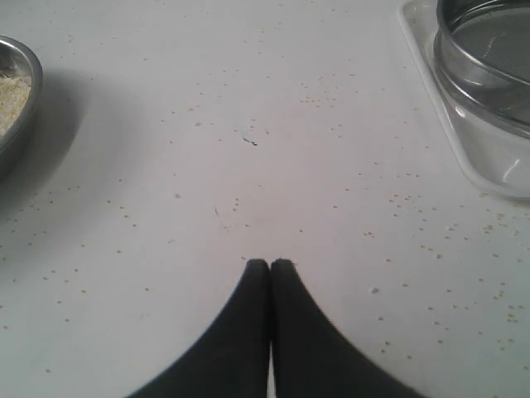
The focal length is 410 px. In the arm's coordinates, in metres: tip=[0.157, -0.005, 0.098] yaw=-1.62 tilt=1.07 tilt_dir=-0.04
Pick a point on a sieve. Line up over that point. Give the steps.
Sieve: at (483, 36)
Going straight down, the gripper lands at: (272, 393)
Gap right in the picture ≈ 0.203 m
Gap up in the picture ≈ 0.299 m
Picture right, in the arm's axes = (cos(yaw), sin(yaw)) = (cos(-1.62), sin(-1.62)) = (-0.049, -0.999)
Picture up, in the arm's axes = (-sin(yaw), cos(yaw)) = (0.999, -0.049)
Move = gap right · picture right + gap up · picture up = 0.203 · (-0.049, -0.999) + 0.299 · (0.999, -0.049) = (0.289, -0.217) m
Goal = tip + move = (0.157, -0.005) + (0.289, -0.217) = (0.446, -0.222) m
Length of the move = √(0.289² + (-0.217)²) = 0.361 m
Lined up before the move (within 0.02 m)? 0.361 ≥ 0.02, so no
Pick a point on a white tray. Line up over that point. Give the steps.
White tray: at (492, 155)
Going straight down, the gripper lands at: (272, 393)
Gap right in the picture ≈ 0.162 m
Gap up in the picture ≈ 0.154 m
Picture right, in the arm's axes = (cos(yaw), sin(yaw)) = (cos(-1.62), sin(-1.62)) = (-0.049, -0.999)
Picture up, in the arm's axes = (-sin(yaw), cos(yaw)) = (0.999, -0.049)
Move = gap right · picture right + gap up · picture up = 0.162 · (-0.049, -0.999) + 0.154 · (0.999, -0.049) = (0.146, -0.169) m
Goal = tip + move = (0.157, -0.005) + (0.146, -0.169) = (0.303, -0.174) m
Length of the move = √(0.146² + (-0.169)²) = 0.223 m
Lined up before the move (within 0.02 m)? 0.223 ≥ 0.02, so no
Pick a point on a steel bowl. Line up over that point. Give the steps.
Steel bowl: at (19, 61)
Going straight down, the gripper lands at: (272, 393)
Gap right in the picture ≈ -0.219 m
Gap up in the picture ≈ 0.264 m
Picture right, in the arm's axes = (cos(yaw), sin(yaw)) = (cos(-1.62), sin(-1.62)) = (-0.049, -0.999)
Picture up, in the arm's axes = (-sin(yaw), cos(yaw)) = (0.999, -0.049)
Move = gap right · picture right + gap up · picture up = -0.219 · (-0.049, -0.999) + 0.264 · (0.999, -0.049) = (0.274, 0.206) m
Goal = tip + move = (0.157, -0.005) + (0.274, 0.206) = (0.431, 0.201) m
Length of the move = √(0.274² + 0.206²) = 0.343 m
Lined up before the move (within 0.02 m)? 0.343 ≥ 0.02, so no
